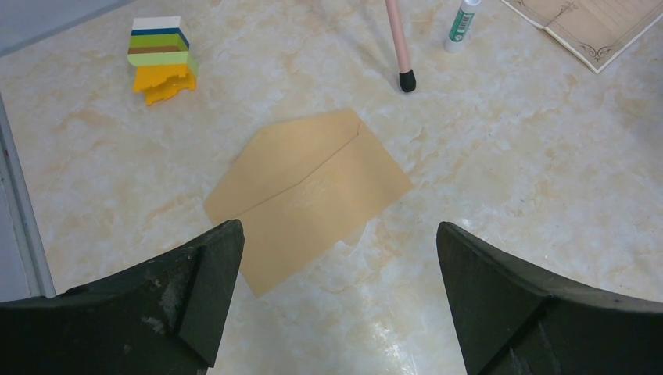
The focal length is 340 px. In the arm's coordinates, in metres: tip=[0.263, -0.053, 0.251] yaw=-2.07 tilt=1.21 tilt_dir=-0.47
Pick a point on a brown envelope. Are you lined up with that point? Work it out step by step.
Brown envelope: pixel (313, 179)
Spot straight below the gripper: (350, 276)
Offset right in the image ≈ -0.042 m
Offset up in the image ≈ 0.113 m
Image right, in the arm's axes = (cos(yaw), sin(yaw)) = (cos(-2.07), sin(-2.07)) = (-0.479, -0.878)
Image up, in the arm's axes = (-sin(yaw), cos(yaw)) = (0.878, -0.479)
Move = offset right · image right + offset up · image up = -0.042 · (-0.479, -0.878) + 0.113 · (0.878, -0.479) = (0.119, -0.017) m
New position = tip + move = (0.263, -0.053) + (0.119, -0.017) = (0.382, -0.070) m
Distance to move = √(0.119² + (-0.017)²) = 0.120 m
Lined up (within 0.02 m)? 0.120 ≥ 0.02, so no
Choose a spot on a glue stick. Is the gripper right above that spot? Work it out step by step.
Glue stick: pixel (454, 39)
Spot straight below the gripper: (350, 276)
Offset right in the image ≈ 0.138 m
Offset up in the image ≈ 0.293 m
Image right, in the arm's axes = (cos(yaw), sin(yaw)) = (cos(-2.07), sin(-2.07)) = (-0.479, -0.878)
Image up, in the arm's axes = (-sin(yaw), cos(yaw)) = (0.878, -0.479)
Move = offset right · image right + offset up · image up = 0.138 · (-0.479, -0.878) + 0.293 · (0.878, -0.479) = (0.191, -0.262) m
New position = tip + move = (0.263, -0.053) + (0.191, -0.262) = (0.454, -0.315) m
Distance to move = √(0.191² + (-0.262)²) = 0.324 m
Lined up (within 0.02 m)? 0.324 ≥ 0.02, so no
